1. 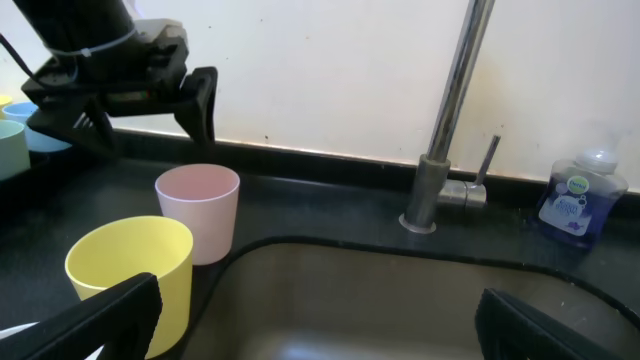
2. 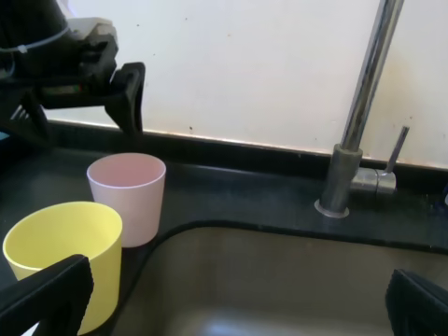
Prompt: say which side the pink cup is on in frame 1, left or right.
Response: left

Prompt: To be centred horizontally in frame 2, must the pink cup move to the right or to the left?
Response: right

